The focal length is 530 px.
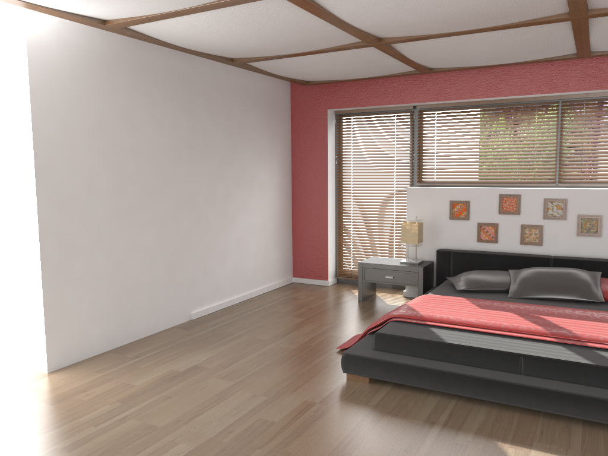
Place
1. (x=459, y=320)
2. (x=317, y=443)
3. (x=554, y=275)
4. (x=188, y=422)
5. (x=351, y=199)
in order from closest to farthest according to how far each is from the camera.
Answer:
(x=317, y=443)
(x=188, y=422)
(x=459, y=320)
(x=554, y=275)
(x=351, y=199)

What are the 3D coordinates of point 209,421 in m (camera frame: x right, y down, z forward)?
(-0.53, 1.08, 2.95)

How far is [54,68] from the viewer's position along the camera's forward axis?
363 cm

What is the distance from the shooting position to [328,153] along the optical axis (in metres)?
6.24

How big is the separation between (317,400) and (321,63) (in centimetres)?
291

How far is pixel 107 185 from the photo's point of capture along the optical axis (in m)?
4.06

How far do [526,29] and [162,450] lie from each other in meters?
3.57

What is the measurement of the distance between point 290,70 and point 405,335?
281 cm

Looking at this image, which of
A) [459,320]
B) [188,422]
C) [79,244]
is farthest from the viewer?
[79,244]

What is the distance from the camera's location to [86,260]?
393 cm

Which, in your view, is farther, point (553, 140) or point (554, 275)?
point (553, 140)

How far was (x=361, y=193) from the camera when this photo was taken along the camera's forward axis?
20.5ft

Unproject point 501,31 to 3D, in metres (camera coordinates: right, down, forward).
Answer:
(1.41, -1.40, 3.75)

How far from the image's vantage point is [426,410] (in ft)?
10.0

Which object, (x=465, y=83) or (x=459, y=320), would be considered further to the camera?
(x=465, y=83)

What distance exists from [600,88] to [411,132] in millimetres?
1856

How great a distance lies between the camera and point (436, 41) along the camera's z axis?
4028mm

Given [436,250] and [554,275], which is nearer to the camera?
[554,275]

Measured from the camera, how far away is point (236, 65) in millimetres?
4830

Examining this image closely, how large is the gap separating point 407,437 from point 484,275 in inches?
92.6

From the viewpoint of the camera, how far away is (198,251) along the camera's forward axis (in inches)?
198

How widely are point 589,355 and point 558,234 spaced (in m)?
2.22

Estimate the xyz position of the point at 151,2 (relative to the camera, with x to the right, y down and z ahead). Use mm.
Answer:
(-857, -1268, 2964)
